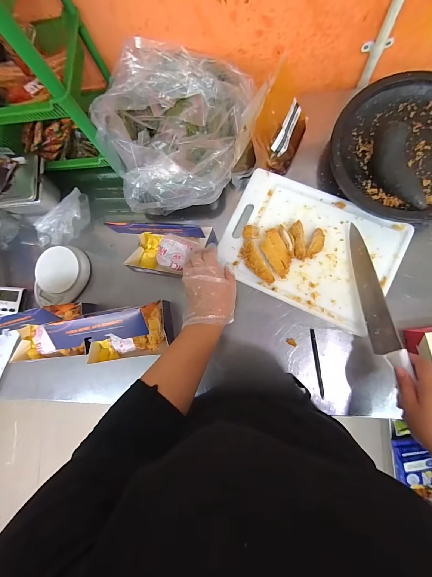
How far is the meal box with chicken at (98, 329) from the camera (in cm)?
50.6
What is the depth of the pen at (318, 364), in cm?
52.3
